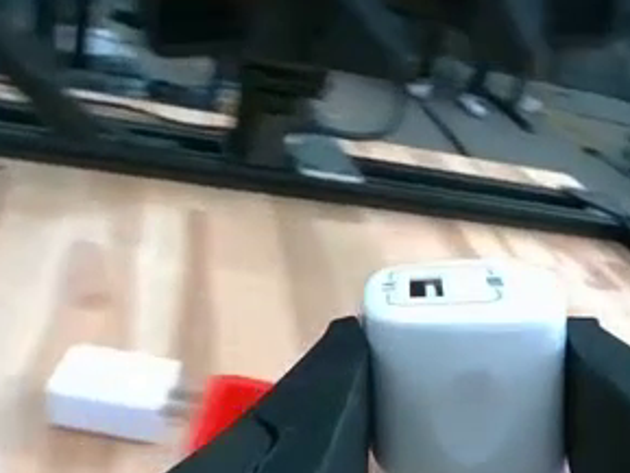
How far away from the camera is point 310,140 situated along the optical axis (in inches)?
25.79

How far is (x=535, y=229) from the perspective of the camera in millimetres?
664

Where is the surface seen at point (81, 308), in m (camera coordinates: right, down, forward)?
(-0.126, 0.040, 0.412)

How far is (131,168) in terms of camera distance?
0.580m

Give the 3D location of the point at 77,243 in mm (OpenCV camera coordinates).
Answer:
(-148, 4, 474)

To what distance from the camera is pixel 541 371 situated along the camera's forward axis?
9.2cm

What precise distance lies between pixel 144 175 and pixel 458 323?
1.697ft

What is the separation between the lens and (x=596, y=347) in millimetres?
89

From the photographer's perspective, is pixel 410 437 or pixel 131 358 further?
pixel 131 358

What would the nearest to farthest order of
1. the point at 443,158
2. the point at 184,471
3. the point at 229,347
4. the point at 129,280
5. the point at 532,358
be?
the point at 184,471, the point at 532,358, the point at 229,347, the point at 129,280, the point at 443,158

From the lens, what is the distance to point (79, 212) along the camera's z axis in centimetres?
51.0

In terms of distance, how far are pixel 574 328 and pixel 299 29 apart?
170 millimetres

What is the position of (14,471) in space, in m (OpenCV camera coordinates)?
(-0.120, 0.095, 0.304)

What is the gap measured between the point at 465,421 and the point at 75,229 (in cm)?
43.1

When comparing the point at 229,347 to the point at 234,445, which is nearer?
the point at 234,445

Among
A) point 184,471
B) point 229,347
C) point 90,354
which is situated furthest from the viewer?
point 229,347

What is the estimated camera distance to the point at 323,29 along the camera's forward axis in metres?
0.225

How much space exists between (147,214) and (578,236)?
407 mm

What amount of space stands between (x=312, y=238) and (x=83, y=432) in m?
0.258

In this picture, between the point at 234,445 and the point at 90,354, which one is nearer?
the point at 234,445

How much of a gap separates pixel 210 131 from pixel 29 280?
0.794ft

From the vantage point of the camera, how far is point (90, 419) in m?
0.325

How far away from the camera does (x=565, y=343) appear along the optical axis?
0.306 ft
